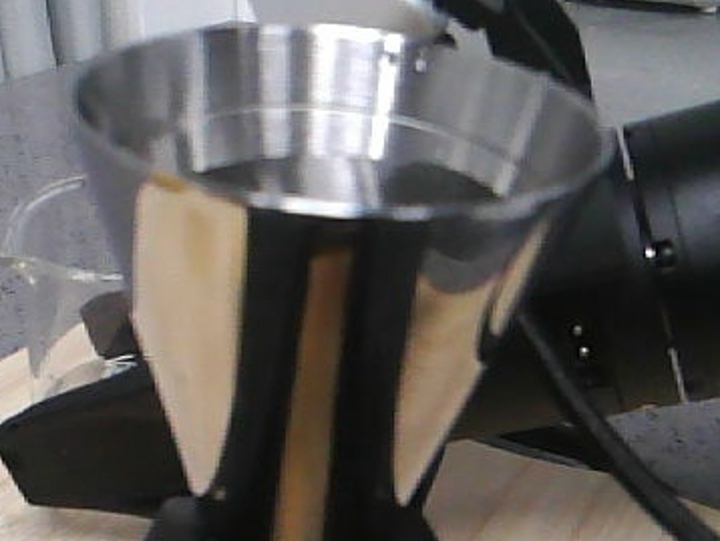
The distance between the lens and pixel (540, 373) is 18.3 cm.
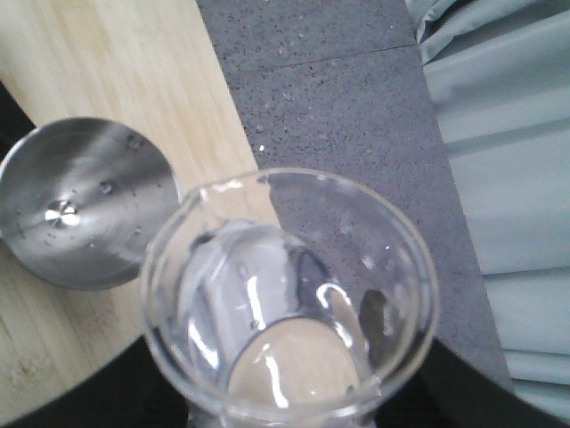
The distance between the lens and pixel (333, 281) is 12.5 cm.
